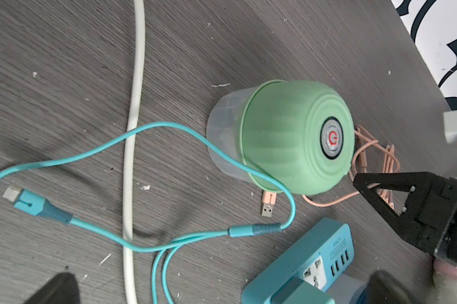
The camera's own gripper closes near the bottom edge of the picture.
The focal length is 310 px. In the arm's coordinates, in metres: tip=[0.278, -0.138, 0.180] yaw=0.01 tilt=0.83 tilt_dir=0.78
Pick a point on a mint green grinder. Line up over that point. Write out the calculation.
Mint green grinder: pixel (283, 124)
Where the gripper would land: (81, 205)
Offset right in the image ≈ 0.105 m
Offset up in the image ≈ 0.053 m
Image right, in the arm's axes = (cos(yaw), sin(yaw)) = (cos(0.01), sin(0.01)) = (1.000, 0.010)
Image up, in the arm's axes = (-sin(yaw), cos(yaw)) = (-0.010, 1.000)
Move = offset right × image right + offset up × image up = 0.105 × (1.000, 0.010) + 0.053 × (-0.010, 1.000) = (0.104, 0.054) m
New position = tip + move = (0.278, -0.138) + (0.104, 0.054) = (0.382, -0.084) m
Length of the move = √(0.104² + 0.054²) = 0.117 m
Lined up already (within 0.02 m)? 0.117 ≥ 0.02, so no
